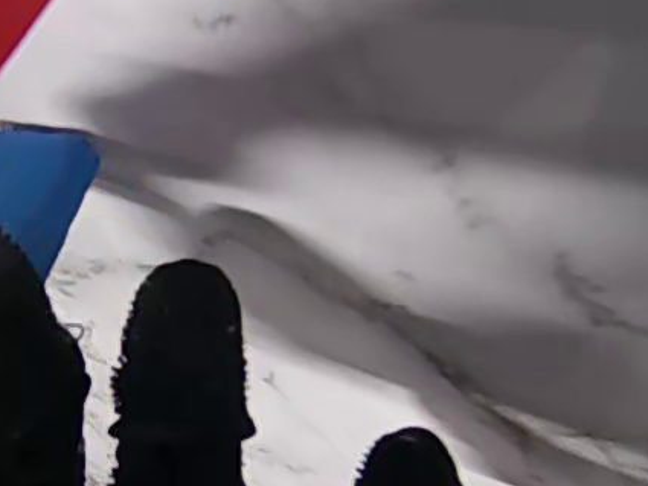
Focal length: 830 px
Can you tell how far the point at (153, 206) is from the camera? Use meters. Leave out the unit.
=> 0.124
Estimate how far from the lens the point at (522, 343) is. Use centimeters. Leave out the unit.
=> 11.6
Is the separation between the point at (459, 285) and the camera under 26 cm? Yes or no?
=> yes
